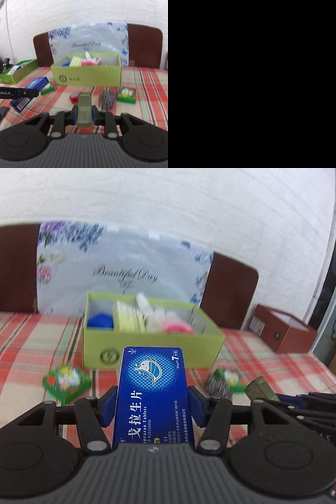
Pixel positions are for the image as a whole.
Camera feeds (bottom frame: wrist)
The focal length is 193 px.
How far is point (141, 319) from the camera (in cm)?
39.7
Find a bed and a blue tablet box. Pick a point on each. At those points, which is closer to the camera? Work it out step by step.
Bed: at (8, 353), depth ≈ 30.2 cm
Blue tablet box: at (153, 395), depth ≈ 12.9 cm
Compare the depths: 12.9 < 30.2
Closer to the camera: blue tablet box
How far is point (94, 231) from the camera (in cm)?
39.2
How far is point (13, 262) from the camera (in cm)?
36.9
